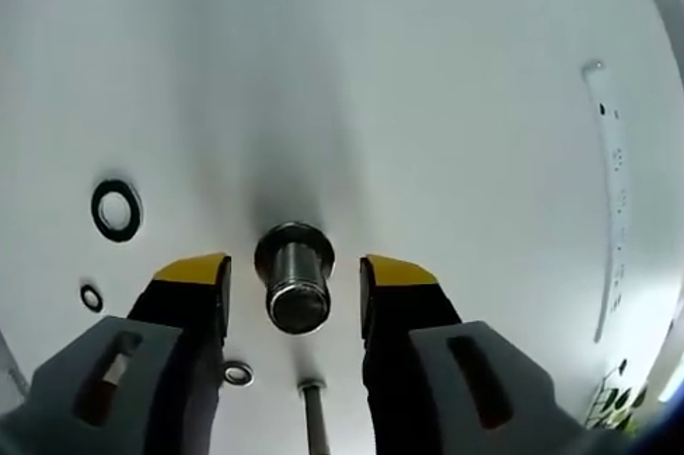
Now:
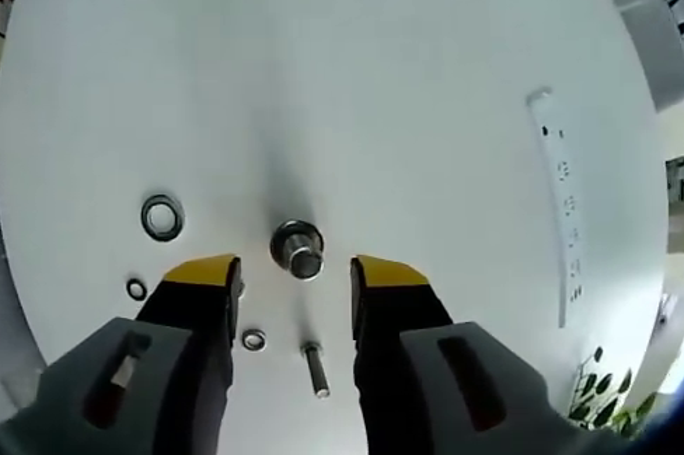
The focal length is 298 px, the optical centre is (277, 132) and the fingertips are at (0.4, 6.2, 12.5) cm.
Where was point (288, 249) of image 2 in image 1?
[278, 269]
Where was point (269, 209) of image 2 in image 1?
[261, 206]
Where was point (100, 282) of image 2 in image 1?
[56, 285]
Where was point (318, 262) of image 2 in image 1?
[318, 307]
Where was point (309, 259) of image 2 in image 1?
[303, 303]
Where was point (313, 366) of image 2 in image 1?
[311, 415]
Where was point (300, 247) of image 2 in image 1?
[292, 282]
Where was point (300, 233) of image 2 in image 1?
[299, 241]
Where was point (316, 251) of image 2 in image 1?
[314, 284]
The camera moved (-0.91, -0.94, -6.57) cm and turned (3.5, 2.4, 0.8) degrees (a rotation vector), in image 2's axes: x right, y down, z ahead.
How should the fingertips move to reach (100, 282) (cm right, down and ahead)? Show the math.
Match in image 1: (56, 285)
Lens distortion: too large to triangulate
Depth by eye ~ 19.2 cm
Right of the camera ~ -14.7 cm
Down from the camera ~ 12.5 cm
From the fingertips = (right, down, depth) - fingertips = (-14.7, 12.5, 19.2) - (0.4, 6.2, 12.5) = (-15.1, 6.3, 6.7) cm
Between the fingers? no
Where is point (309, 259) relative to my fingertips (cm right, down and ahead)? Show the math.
Match in image 1: (303, 303)
Lens distortion: noticeable, but triangulation still works here
Without the rotation = (303, 303) rotated by (-3.5, -2.4, -0.8) degrees = (294, 327)
Disparity in y = 327 - 259 = 68 px
Pixels from centre = 327 - 132 = 195 px
Depth = (focal length * move down - pixels from centre * move ahead) / disparity = (298 * (-0.94) - 195 * (-6.57)) / 68 = (-280.12 - (-1281.15)) / 68 = 1001.03 / 68 = 14.7 cm
Right of the camera ~ 1.7 cm
Down from the camera ~ 6.8 cm
From the fingertips = (right, down, depth) - fingertips = (1.7, 6.8, 14.7) - (0.4, 6.2, 12.5) = (1.3, 0.6, 2.2) cm
Between the fingers? no
